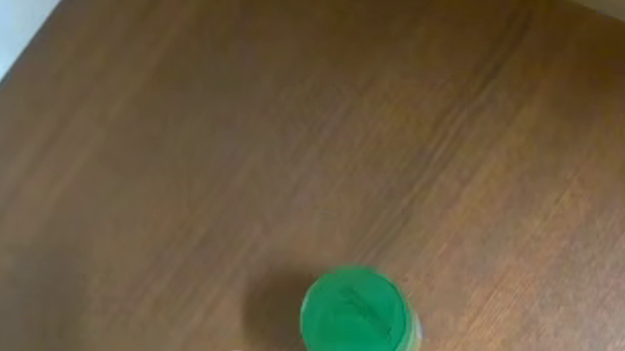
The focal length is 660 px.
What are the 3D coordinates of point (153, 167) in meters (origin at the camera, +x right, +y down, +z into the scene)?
(-0.139, -0.007, 0.566)

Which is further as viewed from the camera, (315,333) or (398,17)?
(398,17)

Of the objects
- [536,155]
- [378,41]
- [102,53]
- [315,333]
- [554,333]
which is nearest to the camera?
[315,333]

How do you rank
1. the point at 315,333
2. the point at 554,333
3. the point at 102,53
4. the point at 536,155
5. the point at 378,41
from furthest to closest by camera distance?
the point at 102,53, the point at 378,41, the point at 536,155, the point at 554,333, the point at 315,333

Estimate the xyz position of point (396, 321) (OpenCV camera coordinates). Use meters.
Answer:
(0.050, 0.087, 0.397)

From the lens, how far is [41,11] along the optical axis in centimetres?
64.4

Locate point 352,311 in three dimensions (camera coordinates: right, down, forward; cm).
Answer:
(2.4, 8.3, 40.4)

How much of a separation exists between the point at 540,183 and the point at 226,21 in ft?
0.997

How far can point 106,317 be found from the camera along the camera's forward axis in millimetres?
531

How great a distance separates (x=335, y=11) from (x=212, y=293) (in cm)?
26.1

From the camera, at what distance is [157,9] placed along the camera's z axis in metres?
0.621

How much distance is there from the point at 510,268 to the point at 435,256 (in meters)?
0.052

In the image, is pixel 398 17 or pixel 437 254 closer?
pixel 437 254

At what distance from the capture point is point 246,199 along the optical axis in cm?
53.5

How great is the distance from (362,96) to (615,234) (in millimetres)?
211

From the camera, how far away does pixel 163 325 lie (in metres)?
0.518

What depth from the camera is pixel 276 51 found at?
0.573 metres

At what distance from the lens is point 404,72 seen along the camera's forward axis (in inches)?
21.18

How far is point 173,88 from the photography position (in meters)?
0.587

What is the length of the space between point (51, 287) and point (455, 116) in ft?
1.198

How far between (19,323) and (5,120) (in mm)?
202

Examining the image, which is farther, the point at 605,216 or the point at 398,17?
the point at 398,17

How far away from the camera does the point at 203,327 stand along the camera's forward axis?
1.671 feet
